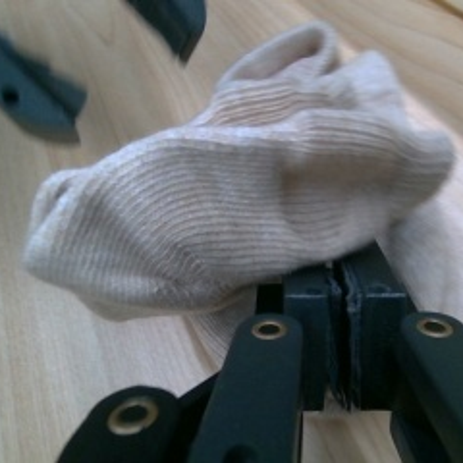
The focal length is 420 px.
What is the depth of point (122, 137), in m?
0.17
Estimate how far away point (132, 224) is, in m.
0.07
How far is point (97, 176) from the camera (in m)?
0.07
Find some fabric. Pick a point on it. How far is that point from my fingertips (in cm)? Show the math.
Where the fingertips would meet: pixel (321, 255), depth ≈ 11.2 cm
Fabric: pixel (240, 197), depth ≈ 7.3 cm
Forward = object depth − fingertip depth = 7.3 − 11.2 = -3.9 cm
Right of the fingertips ≈ -1.7 cm
Down from the fingertips ≈ -1.2 cm
Straight-line distance = √(forward² + right² + down²) = √((-3.9)² + (-1.7)² + (-1.2)²) = 4.4 cm
